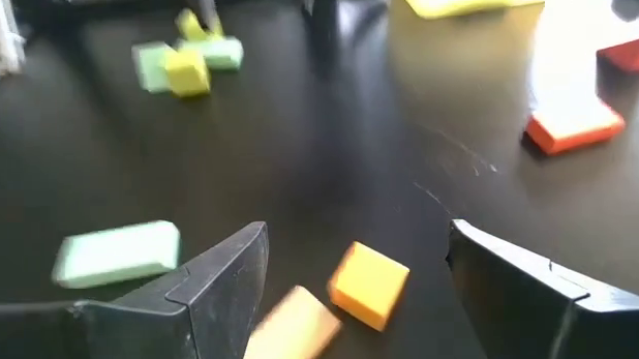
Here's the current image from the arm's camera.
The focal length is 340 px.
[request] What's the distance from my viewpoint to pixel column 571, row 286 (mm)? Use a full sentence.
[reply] The distance between the lens and pixel column 571, row 286 is 63 mm.
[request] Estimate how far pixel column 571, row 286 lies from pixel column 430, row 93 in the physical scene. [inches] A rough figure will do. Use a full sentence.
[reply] Pixel column 430, row 93 and pixel column 571, row 286 are 10 in apart.
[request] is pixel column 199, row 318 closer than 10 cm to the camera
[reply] Yes
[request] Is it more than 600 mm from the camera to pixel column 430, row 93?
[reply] No
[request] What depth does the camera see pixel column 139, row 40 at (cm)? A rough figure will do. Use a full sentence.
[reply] The distance between the lens and pixel column 139, row 40 is 39 cm.
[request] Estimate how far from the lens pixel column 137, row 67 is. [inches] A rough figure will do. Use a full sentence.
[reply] In camera coordinates, pixel column 137, row 67 has a depth of 14 in.
